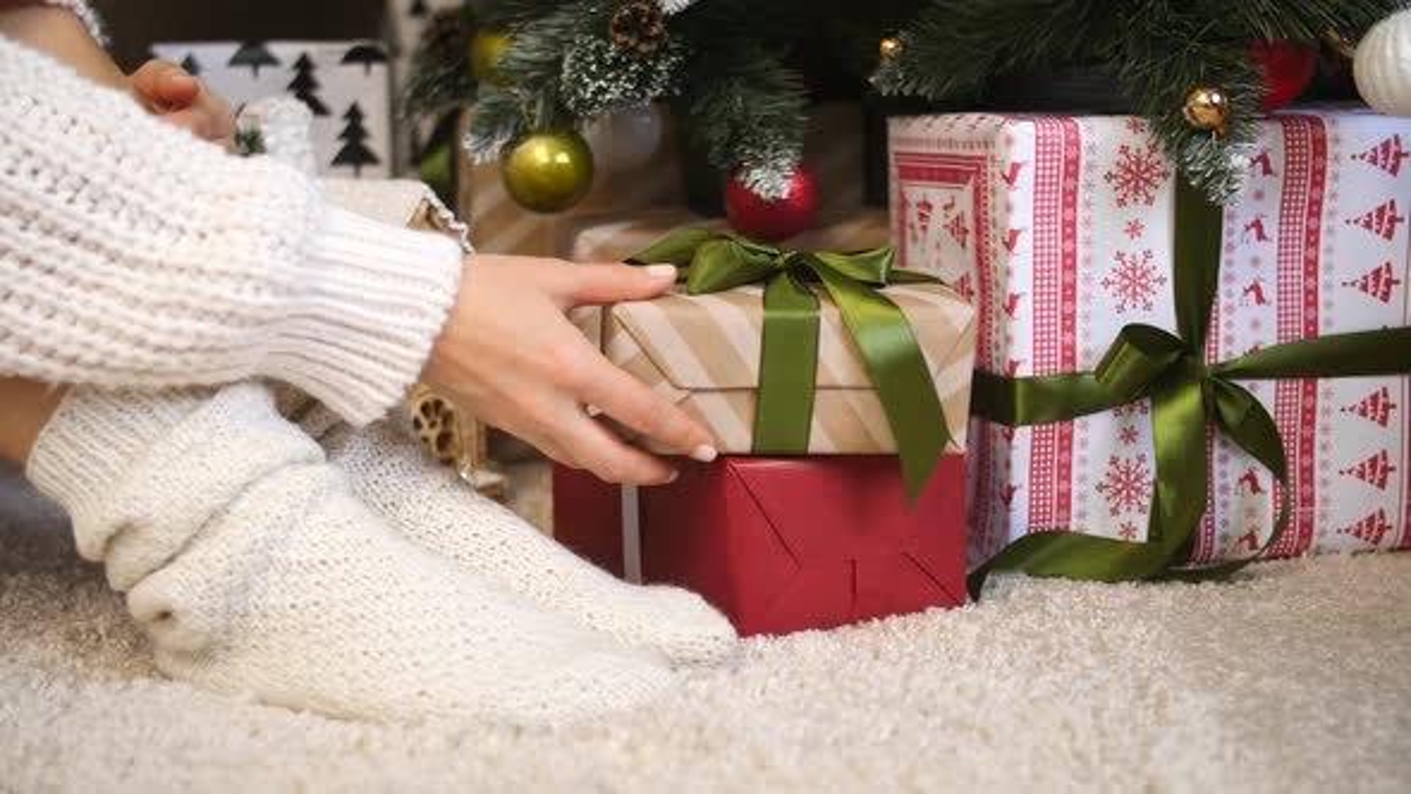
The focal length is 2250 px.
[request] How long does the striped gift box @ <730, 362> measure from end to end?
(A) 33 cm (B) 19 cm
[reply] (B)
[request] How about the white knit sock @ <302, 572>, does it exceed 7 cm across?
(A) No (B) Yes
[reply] (B)
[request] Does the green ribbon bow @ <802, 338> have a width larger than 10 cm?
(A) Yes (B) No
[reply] (A)
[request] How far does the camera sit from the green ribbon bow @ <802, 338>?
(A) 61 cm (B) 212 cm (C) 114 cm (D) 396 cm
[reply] (C)
